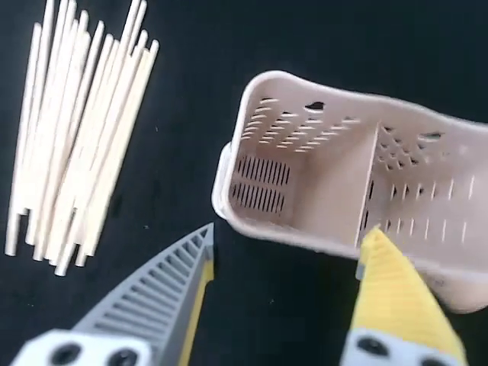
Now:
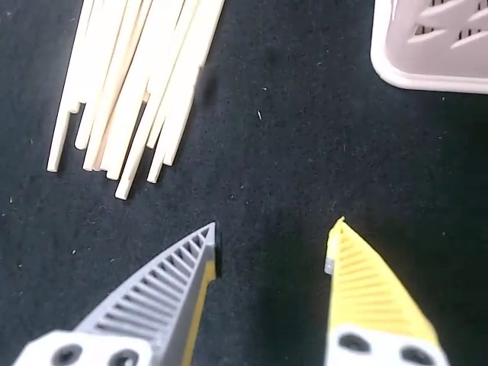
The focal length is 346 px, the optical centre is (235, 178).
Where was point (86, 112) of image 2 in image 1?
[31, 216]
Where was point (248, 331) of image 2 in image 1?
hidden
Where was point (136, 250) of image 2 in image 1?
[71, 307]
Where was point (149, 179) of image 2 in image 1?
[76, 264]
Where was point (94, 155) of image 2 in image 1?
[40, 248]
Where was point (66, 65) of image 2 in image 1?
[11, 176]
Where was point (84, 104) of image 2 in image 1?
[29, 210]
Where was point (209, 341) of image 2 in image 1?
hidden
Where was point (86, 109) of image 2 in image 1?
[31, 214]
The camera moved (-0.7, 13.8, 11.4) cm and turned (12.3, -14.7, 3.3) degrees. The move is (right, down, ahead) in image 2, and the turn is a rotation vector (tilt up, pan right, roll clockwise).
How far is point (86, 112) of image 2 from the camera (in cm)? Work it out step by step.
In image 1: (31, 216)
Lens distortion: small
With the camera's turn undone = (31, 216) rotated by (-12.3, 14.7, -3.3) degrees = (135, 295)
Shift in y = 295 - 112 = 183 px
Pixels from centre = 295 - 178 = 117 px
Depth = (focal length * move down - pixels from centre * move ahead) / shift = (346 * 13.8 - 117 * 11.4) / 183 = (4774.8 - 1333.8) / 183 = 3441 / 183 = 18.8 cm
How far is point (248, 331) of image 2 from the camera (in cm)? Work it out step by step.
In image 1: hidden, so can't triangulate
Depth ~ 14.6 cm
